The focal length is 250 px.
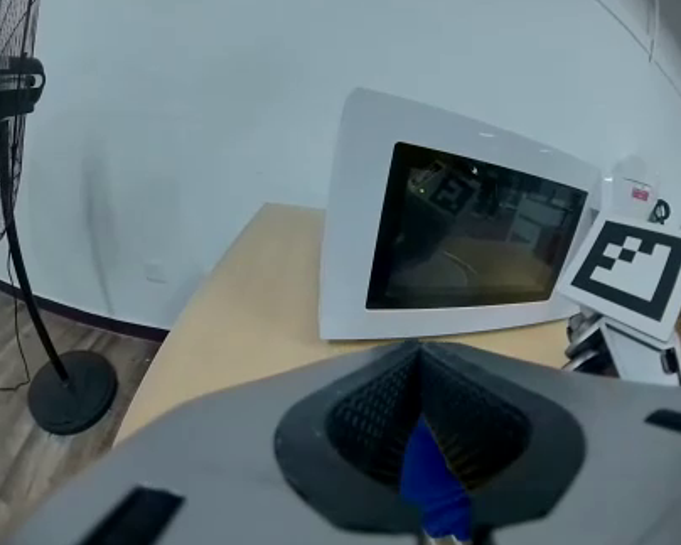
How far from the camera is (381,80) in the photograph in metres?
0.74

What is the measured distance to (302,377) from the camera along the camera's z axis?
0.291ft

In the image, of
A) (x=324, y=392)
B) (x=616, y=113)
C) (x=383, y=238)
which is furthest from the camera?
(x=616, y=113)

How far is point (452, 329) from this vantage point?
0.29 m

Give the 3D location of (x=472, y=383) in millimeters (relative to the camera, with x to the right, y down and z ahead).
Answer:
(38, 36, 71)

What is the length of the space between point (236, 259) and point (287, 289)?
0.415 ft

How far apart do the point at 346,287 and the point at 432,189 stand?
0.12 metres

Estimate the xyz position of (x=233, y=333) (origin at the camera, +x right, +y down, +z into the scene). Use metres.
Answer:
(-0.121, 0.070, 0.300)

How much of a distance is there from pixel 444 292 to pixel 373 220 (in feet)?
0.39

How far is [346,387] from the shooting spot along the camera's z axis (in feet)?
0.26

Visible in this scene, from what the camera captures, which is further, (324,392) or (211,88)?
(211,88)

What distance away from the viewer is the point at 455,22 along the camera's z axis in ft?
2.04

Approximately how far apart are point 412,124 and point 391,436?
20.4 cm

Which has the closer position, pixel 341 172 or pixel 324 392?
pixel 324 392

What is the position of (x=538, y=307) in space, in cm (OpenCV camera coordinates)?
(27.0, 6.4, 29.2)

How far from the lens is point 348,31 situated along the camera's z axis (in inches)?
26.01

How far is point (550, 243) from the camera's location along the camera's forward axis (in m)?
0.24

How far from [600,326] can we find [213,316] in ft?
1.19

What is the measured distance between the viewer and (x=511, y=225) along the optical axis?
0.23m

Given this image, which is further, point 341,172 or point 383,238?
point 383,238

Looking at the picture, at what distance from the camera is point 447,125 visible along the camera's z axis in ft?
0.58

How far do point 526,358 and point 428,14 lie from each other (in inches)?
45.07

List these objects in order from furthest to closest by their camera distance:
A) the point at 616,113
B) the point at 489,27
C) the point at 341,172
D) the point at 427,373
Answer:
the point at 616,113 > the point at 489,27 > the point at 341,172 > the point at 427,373
